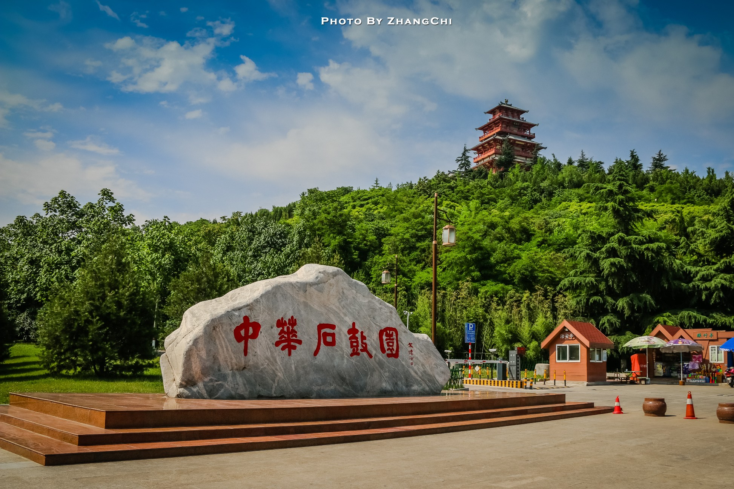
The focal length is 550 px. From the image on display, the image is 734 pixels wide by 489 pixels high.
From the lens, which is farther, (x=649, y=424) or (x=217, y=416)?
(x=649, y=424)

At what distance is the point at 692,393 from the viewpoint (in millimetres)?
19688

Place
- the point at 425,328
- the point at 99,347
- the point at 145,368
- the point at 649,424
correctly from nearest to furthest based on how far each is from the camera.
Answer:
the point at 649,424 < the point at 99,347 < the point at 145,368 < the point at 425,328

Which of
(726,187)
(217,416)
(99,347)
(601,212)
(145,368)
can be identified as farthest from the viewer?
(726,187)

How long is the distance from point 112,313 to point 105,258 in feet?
7.75

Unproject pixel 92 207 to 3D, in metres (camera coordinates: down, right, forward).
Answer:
(-2.13, -15.66, 31.42)

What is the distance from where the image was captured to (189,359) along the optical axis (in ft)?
29.8

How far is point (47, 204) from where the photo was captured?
101ft

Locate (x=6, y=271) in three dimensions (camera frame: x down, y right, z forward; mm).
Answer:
(1448, -19488, 29812)

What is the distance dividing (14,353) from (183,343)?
24.2m

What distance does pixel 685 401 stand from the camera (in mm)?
16344

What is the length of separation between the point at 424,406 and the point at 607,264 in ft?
85.0

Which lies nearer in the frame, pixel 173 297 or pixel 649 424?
pixel 649 424

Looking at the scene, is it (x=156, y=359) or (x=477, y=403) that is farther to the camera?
(x=156, y=359)

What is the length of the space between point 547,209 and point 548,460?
139 feet

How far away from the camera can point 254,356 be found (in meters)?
9.77

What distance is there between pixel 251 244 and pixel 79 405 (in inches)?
1216

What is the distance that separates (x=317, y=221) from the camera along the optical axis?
4059 centimetres

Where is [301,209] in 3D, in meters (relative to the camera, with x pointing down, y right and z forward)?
(-2.83, -5.31, 45.00)

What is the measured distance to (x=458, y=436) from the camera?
883cm

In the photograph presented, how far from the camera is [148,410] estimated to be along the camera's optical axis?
22.9 ft

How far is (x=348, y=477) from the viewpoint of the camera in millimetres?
5617

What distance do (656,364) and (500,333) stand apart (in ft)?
25.7
